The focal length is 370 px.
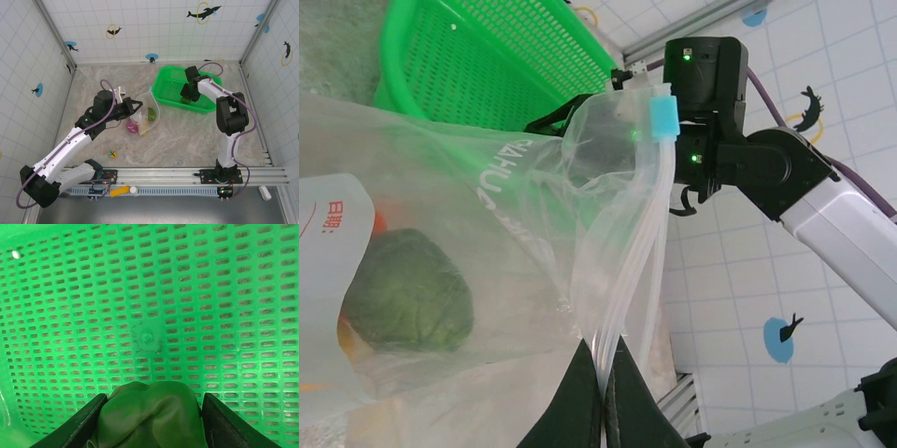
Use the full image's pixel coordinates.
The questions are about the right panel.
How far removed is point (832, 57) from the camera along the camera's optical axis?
652 mm

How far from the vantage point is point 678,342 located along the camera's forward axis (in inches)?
31.31

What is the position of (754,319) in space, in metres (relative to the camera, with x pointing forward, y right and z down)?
(0.712, 0.308, 0.183)

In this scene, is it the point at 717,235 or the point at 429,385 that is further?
the point at 717,235

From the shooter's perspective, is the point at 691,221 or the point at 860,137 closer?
the point at 860,137

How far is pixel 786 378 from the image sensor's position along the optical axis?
678 mm

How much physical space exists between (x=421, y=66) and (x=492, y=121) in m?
0.09

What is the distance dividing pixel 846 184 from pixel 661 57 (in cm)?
65.5

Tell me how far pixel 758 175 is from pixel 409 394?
33.2 cm

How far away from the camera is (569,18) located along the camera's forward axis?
0.45 m

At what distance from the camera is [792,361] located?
0.68m

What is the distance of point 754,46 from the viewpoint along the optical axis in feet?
2.38

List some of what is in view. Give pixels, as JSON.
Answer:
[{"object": "zip-top bag", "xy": [486, 233]}]

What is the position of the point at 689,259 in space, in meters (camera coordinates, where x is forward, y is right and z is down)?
(0.786, 0.198, 0.071)

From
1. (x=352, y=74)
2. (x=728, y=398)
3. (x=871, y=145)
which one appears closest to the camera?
(x=352, y=74)

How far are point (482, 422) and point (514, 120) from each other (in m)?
0.34

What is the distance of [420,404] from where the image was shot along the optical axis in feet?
1.01

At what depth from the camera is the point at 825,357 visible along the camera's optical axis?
64.6 centimetres
